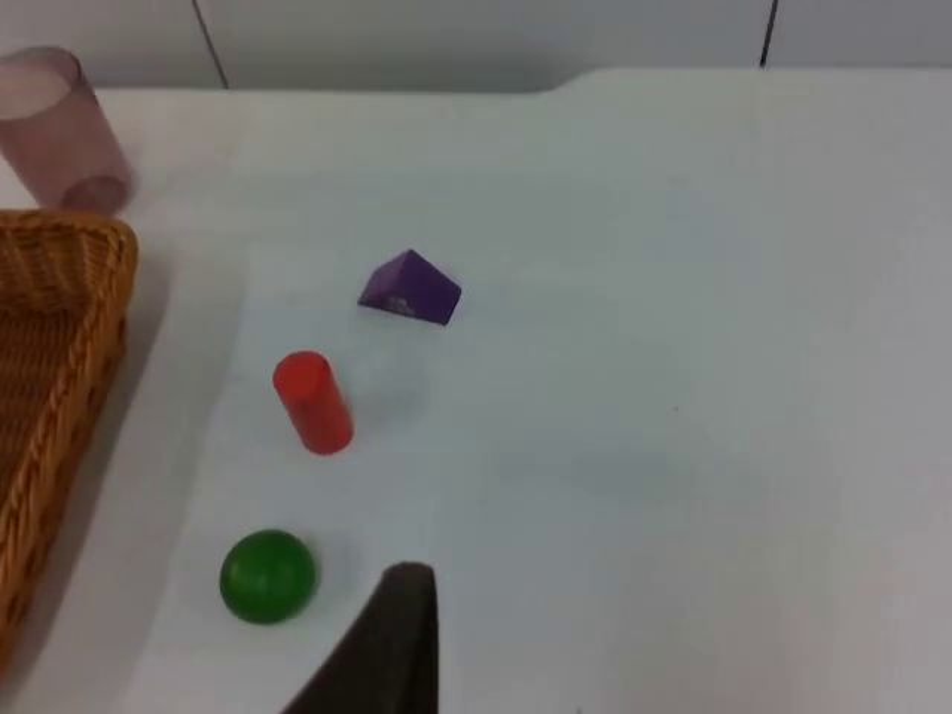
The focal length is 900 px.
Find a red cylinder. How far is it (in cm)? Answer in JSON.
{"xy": [314, 403], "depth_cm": 45.2}
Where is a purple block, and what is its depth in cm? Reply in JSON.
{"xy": [409, 287], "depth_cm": 52.4}
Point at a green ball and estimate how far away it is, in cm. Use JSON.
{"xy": [269, 574], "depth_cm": 42.2}
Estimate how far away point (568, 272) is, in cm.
55.4
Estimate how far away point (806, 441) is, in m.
0.475
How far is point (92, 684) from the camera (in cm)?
43.6
